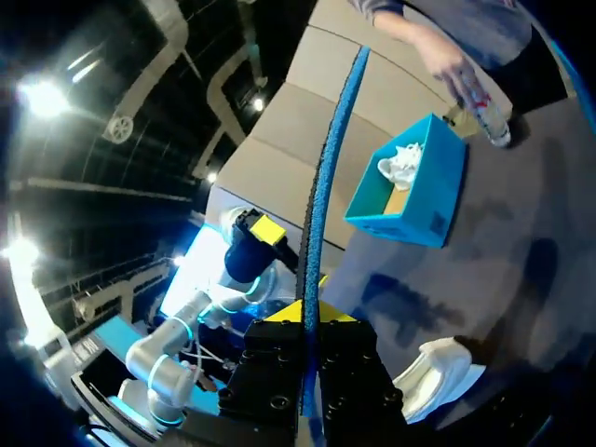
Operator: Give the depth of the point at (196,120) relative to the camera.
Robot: It's about 342.0 cm away.
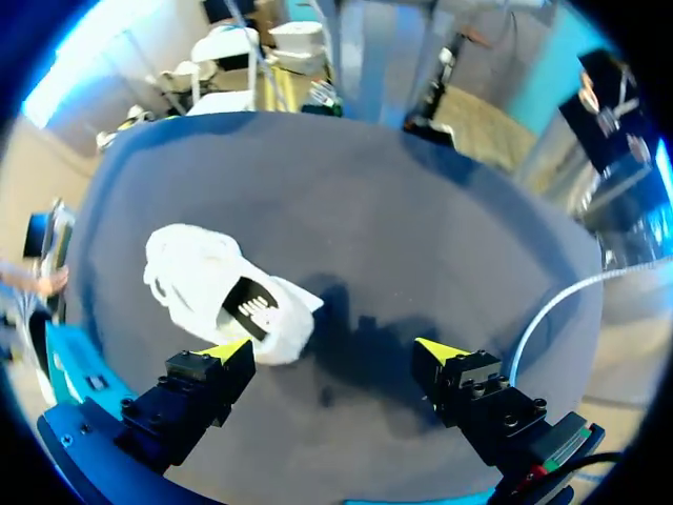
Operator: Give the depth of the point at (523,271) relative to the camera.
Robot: It's about 27.8 cm away.
